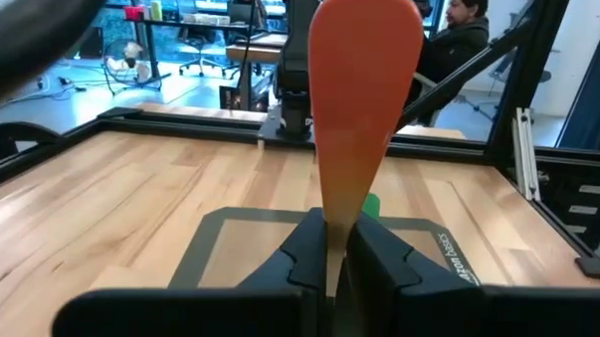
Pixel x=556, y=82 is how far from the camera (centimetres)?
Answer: ~313.6 cm
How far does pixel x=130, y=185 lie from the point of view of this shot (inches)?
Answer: ~17.7 in
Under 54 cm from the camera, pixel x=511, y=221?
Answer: Yes
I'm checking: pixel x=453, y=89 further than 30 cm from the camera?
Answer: Yes
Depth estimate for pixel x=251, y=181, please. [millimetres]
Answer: ~478 mm
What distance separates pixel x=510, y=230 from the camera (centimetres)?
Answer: ~39.6 cm
